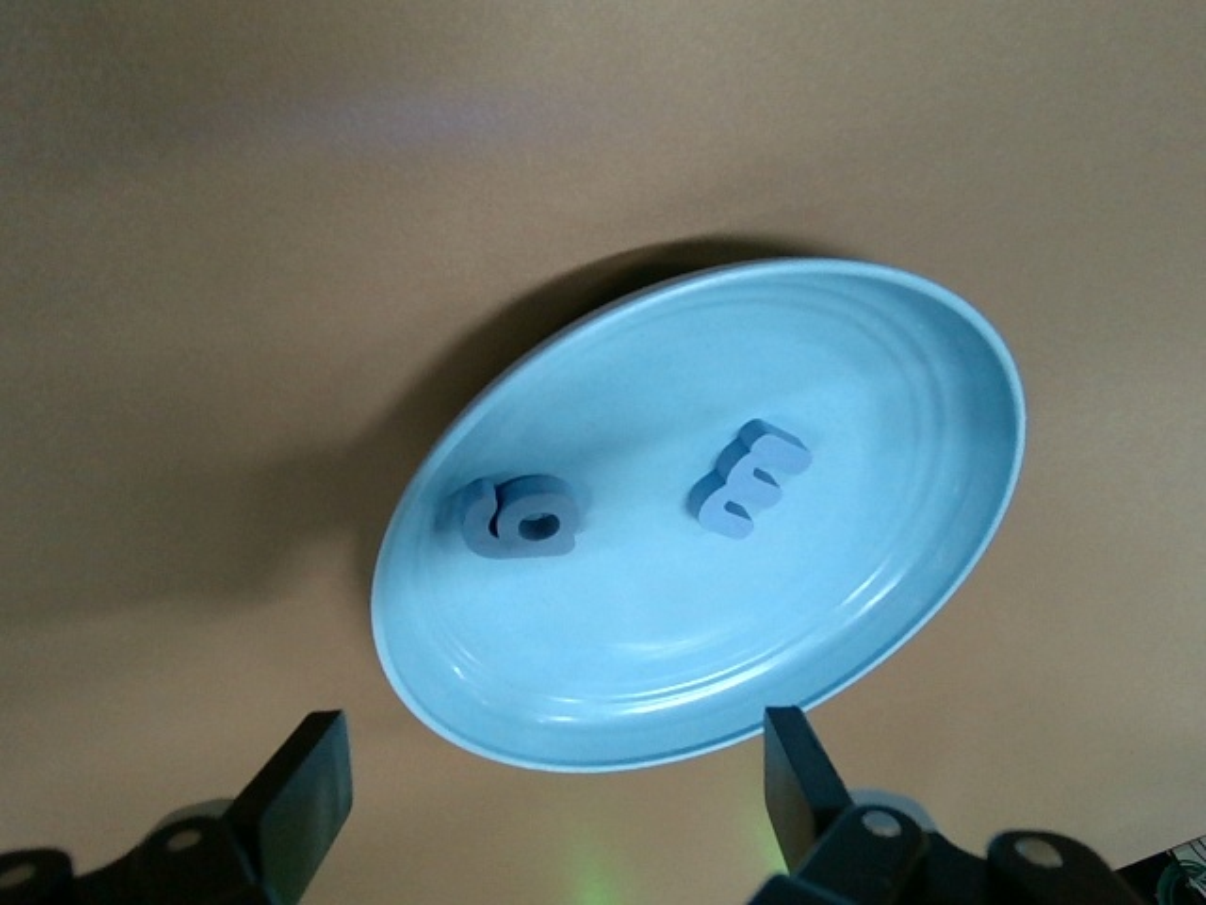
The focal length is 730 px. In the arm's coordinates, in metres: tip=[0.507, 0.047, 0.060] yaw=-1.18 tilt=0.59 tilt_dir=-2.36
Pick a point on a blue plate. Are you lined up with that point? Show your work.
Blue plate: at (637, 649)
Where the gripper would land: (518, 557)
Offset right in the image: about 0.039 m
Offset up in the image: about -0.061 m
Image right, in the arm's axes = (cos(yaw), sin(yaw)) = (cos(-1.18), sin(-1.18)) = (0.381, -0.925)
Image up, in the arm's axes = (-sin(yaw), cos(yaw)) = (0.925, 0.381)
Move = offset right * image right + offset up * image up = 0.039 * (0.381, -0.925) + (-0.061) * (0.925, 0.381) = (-0.042, -0.059) m
Goal = tip + move = (0.507, 0.047) + (-0.042, -0.059) = (0.465, -0.012) m
Distance to move = sqrt((-0.042)^2 + (-0.059)^2) = 0.072 m
Lined up (within 0.02 m)? 0.072 >= 0.02, so no
